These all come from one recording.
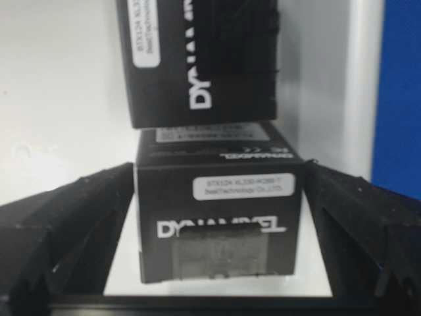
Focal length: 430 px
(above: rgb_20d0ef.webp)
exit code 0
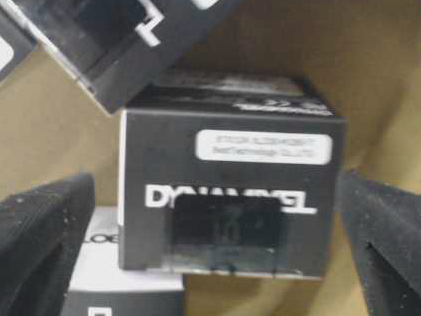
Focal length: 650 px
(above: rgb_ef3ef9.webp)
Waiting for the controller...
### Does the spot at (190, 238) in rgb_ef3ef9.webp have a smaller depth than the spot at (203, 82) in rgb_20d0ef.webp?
no

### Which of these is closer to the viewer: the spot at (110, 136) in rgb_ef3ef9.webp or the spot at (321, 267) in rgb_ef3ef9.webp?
spot at (321, 267) in rgb_ef3ef9.webp

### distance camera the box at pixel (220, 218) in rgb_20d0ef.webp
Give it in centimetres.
13.3

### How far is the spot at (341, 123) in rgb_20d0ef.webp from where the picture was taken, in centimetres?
19.3

